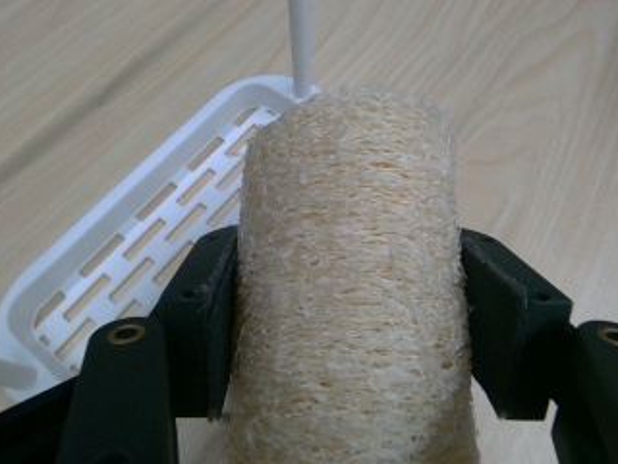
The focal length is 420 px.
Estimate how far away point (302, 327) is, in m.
0.06
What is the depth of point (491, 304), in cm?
7.4
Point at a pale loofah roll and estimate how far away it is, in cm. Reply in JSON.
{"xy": [350, 381], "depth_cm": 5.7}
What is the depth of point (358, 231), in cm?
6.3
